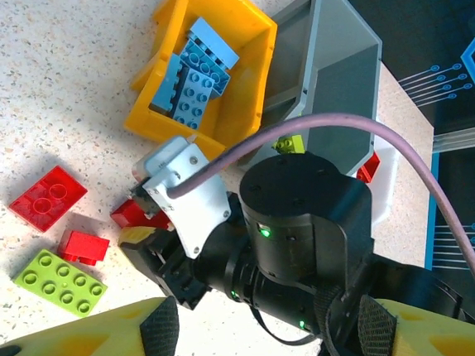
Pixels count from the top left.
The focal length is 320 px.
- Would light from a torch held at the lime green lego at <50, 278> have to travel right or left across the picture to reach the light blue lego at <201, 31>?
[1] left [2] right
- 2
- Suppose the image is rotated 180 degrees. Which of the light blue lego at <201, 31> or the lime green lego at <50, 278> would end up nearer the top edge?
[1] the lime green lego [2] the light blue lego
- 1
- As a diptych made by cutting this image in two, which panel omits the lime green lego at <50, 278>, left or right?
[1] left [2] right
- 2
